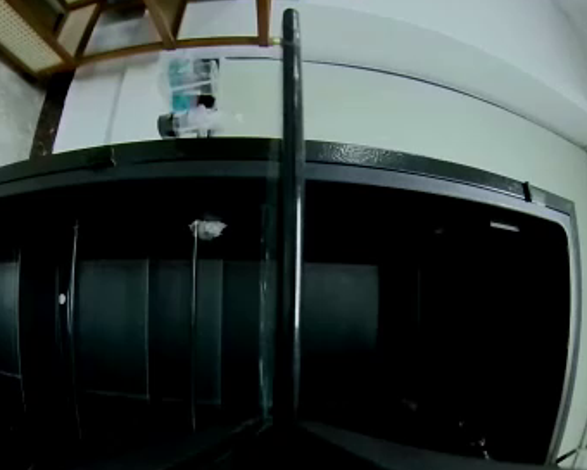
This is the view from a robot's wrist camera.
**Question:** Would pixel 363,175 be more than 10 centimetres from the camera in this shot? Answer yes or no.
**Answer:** yes

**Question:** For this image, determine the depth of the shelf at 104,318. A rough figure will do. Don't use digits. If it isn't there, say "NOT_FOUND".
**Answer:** forty-two centimetres

